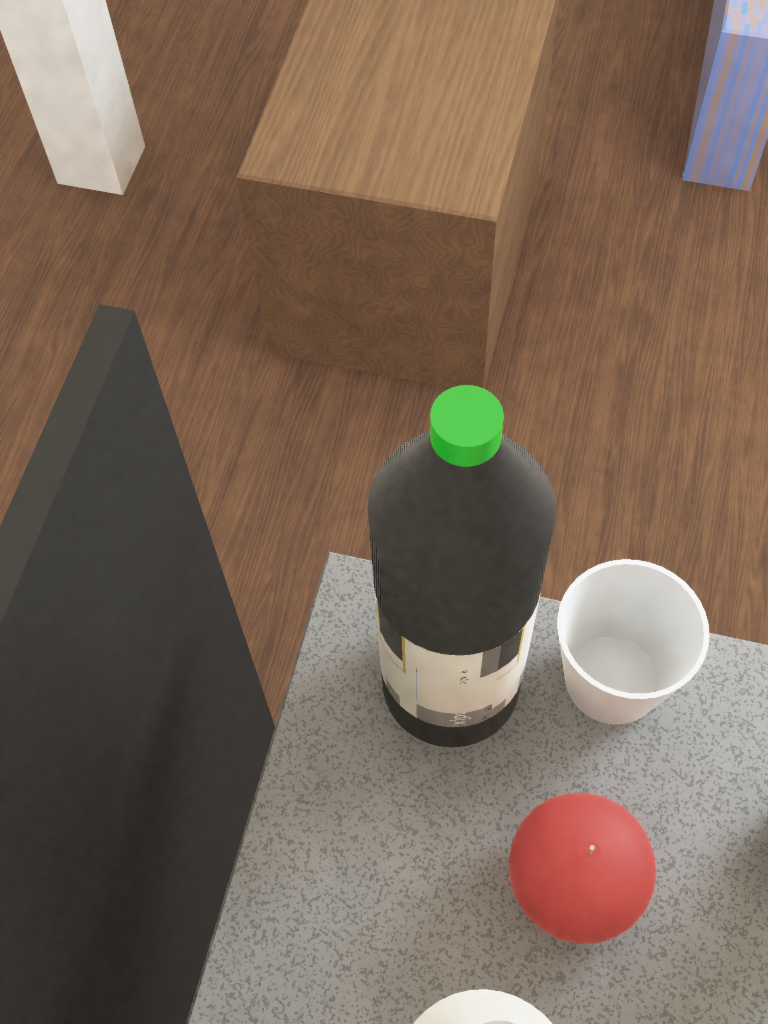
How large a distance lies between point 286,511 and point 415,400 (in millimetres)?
269

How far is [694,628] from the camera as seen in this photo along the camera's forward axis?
0.71 meters

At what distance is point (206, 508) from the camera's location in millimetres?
1774

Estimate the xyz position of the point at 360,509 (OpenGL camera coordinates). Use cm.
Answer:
(-3.4, 0.4, -176.6)

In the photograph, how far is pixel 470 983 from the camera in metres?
0.69

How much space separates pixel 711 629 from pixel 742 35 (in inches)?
34.15

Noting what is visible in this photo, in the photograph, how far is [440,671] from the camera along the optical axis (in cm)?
63.7

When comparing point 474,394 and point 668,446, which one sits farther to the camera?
point 668,446

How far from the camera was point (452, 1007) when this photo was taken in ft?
1.62

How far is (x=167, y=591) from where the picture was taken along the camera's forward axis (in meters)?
0.80

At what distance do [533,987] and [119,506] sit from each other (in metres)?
0.36

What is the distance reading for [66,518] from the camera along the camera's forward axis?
0.61 m

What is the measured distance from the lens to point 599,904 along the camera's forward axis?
63.9 cm

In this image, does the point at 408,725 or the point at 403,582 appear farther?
the point at 408,725

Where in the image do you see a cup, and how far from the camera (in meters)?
(629, 639), 0.776 meters

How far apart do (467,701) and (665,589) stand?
5.56 inches

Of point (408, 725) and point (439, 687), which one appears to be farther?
point (408, 725)

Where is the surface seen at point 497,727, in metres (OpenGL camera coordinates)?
(0.070, -0.133, -0.747)
